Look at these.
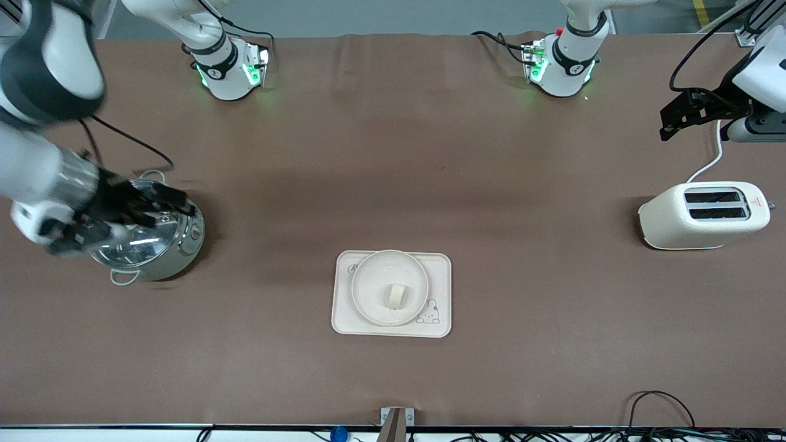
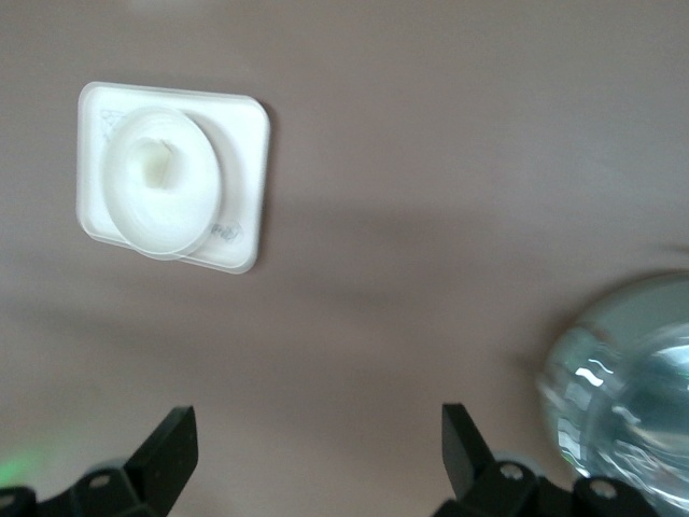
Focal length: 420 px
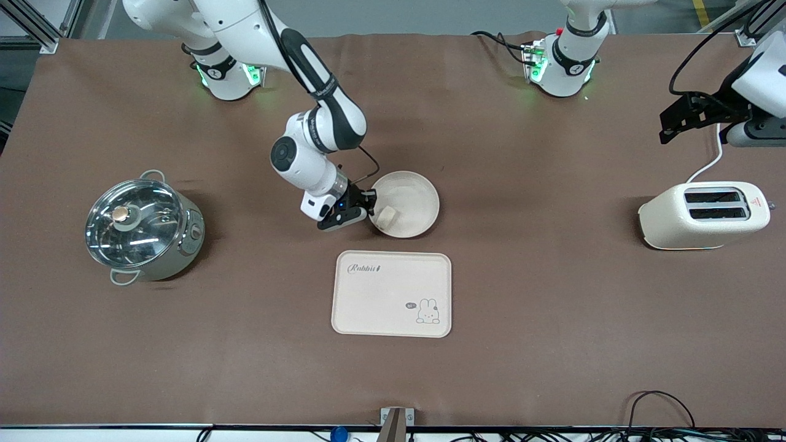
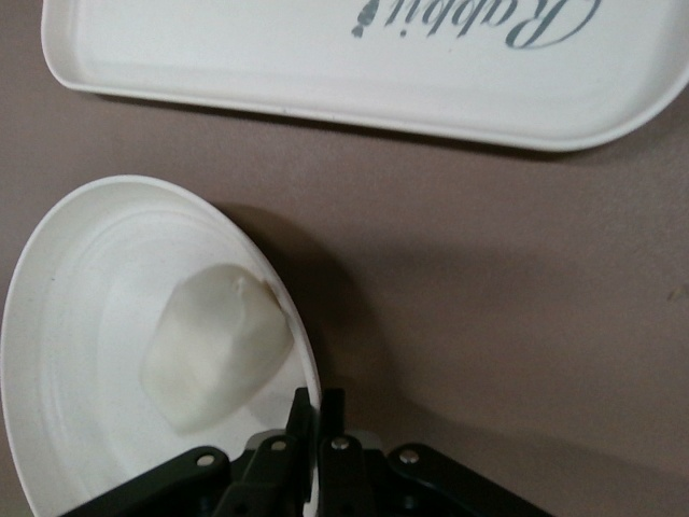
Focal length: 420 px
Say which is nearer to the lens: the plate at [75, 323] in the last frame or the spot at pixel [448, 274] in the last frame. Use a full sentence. Between the plate at [75, 323] in the last frame and the spot at pixel [448, 274] in the last frame, the one more in the foreground is the spot at pixel [448, 274] in the last frame.
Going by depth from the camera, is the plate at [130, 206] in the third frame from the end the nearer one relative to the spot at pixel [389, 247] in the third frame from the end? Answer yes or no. No
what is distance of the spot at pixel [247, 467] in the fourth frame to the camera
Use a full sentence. The distance between the lens and the spot at pixel [247, 467] in the fourth frame is 11.1 centimeters.
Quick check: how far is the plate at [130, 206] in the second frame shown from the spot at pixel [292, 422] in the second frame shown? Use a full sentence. From the plate at [130, 206] in the second frame shown to the spot at pixel [292, 422] in the second frame shown it is 38.4 centimeters.
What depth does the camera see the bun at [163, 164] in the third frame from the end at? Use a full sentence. The z-distance from the camera to the bun at [163, 164] in the third frame from the end is 56.0 centimeters.
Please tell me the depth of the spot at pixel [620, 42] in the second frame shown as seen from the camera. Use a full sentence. The camera sees the spot at pixel [620, 42] in the second frame shown at a depth of 38.4 centimeters.
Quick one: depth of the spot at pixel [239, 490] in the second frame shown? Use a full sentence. The spot at pixel [239, 490] in the second frame shown lies at roughly 60.8 centimeters from the camera.
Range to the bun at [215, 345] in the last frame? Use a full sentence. The bun at [215, 345] in the last frame has a depth from the camera of 16.7 centimeters.
